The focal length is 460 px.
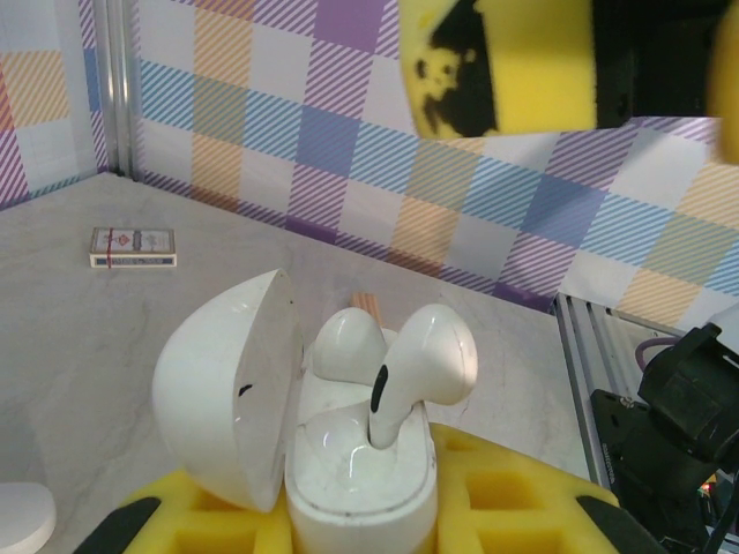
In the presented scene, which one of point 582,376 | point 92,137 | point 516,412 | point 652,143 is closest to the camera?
point 516,412

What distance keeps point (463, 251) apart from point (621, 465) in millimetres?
369

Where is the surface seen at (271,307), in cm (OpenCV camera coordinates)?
(-1.4, 0.5, 7.2)

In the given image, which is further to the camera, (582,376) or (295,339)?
(582,376)

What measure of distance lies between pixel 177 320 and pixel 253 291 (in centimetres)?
42.3

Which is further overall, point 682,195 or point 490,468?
point 682,195

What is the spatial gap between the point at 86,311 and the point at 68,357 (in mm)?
64

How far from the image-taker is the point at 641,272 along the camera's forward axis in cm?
64.2

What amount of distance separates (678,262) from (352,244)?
1.544 feet

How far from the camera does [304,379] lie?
7.6cm

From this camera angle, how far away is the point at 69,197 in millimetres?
611

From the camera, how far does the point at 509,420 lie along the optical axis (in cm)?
43.8

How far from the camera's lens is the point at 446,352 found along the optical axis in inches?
2.43

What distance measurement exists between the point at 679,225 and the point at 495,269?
0.246 metres

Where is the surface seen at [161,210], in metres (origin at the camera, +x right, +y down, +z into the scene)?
(-0.285, -0.096, 0.637)

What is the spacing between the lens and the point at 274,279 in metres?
0.076

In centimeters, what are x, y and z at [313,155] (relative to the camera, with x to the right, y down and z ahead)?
(-7.5, -18.7, 68.8)

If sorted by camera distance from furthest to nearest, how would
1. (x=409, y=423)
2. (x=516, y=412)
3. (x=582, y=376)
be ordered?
(x=582, y=376) > (x=516, y=412) > (x=409, y=423)

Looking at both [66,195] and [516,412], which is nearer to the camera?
[516,412]

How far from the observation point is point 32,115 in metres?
0.591

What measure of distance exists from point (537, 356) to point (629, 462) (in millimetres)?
160

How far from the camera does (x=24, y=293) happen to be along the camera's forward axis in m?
0.441

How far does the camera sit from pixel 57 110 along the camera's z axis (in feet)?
2.047
